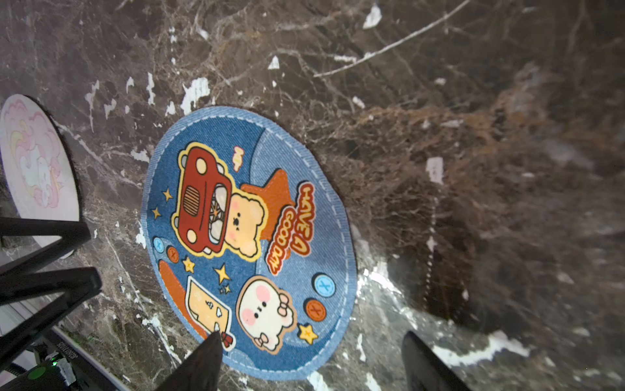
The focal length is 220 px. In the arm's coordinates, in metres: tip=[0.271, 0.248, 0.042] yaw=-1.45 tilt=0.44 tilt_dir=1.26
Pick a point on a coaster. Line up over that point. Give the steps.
Coaster: pixel (244, 219)
Spot straight below the gripper: (342, 276)
Gap right in the picture ≈ -0.068 m
Gap up in the picture ≈ 0.020 m
Picture right, in the arm's axes = (cos(yaw), sin(yaw)) = (cos(-1.45), sin(-1.45)) = (0.121, -0.993)
Picture up, in the arm's axes = (-sin(yaw), cos(yaw)) = (0.993, 0.121)
Move = gap right × picture right + gap up × picture up = -0.068 × (0.121, -0.993) + 0.020 × (0.993, 0.121) = (0.012, 0.070) m
Target = tip + move = (0.271, 0.248) + (0.012, 0.070) = (0.283, 0.318) m
Length of the move = √(0.012² + 0.070²) = 0.071 m
Lined up before the move (within 0.02 m)? 0.071 ≥ 0.02, so no
